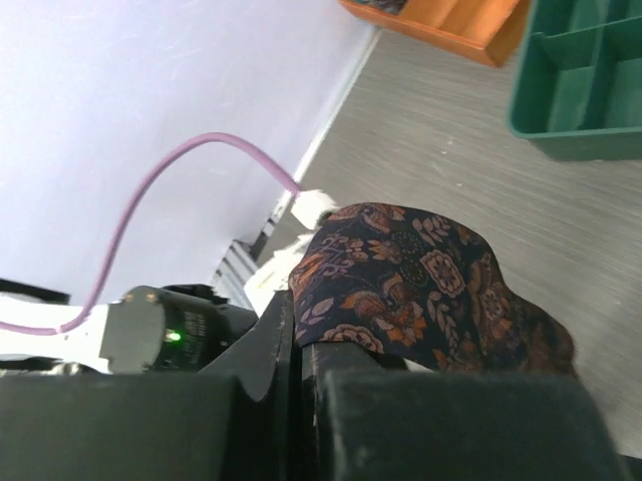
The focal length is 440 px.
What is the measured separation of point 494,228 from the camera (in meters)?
0.506

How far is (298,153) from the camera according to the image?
850 millimetres

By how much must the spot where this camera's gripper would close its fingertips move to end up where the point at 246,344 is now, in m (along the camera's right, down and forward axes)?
(-0.008, 0.002, -0.056)

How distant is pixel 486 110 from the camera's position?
552 mm

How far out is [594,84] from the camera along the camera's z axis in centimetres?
42.9

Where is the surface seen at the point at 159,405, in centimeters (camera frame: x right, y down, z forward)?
(-1.2, 1.2, 3.1)

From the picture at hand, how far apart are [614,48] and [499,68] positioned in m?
0.136

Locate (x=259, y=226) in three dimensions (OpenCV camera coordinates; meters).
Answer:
(-0.126, -0.027, 0.880)

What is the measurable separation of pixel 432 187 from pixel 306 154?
0.293 metres

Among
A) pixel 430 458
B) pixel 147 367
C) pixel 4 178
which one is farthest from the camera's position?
pixel 4 178

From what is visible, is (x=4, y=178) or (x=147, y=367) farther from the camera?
(x=4, y=178)

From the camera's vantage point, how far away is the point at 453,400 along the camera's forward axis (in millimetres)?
32

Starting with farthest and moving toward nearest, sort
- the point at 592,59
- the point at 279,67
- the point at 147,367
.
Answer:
the point at 279,67 → the point at 592,59 → the point at 147,367

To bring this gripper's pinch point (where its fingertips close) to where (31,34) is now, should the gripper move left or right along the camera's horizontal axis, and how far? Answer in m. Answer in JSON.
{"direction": "left", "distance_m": 0.368}

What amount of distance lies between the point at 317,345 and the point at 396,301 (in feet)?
0.099

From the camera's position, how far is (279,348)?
0.298 feet

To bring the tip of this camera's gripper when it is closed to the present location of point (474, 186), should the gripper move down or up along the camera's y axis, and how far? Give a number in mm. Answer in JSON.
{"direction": "up", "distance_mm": 85}

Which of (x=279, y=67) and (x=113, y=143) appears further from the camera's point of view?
(x=279, y=67)

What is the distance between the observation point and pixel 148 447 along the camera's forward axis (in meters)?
0.029

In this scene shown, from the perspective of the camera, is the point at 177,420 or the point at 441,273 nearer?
the point at 177,420

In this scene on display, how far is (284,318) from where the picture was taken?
0.364 ft

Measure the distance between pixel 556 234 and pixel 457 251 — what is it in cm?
37.5

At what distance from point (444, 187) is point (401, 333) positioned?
1.593ft

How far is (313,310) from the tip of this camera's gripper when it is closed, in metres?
0.037

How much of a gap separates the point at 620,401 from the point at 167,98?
0.693 m

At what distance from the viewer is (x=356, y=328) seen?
0.104 meters

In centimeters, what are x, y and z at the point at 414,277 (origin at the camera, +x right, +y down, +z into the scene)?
(2.6, 1.0, 12.2)
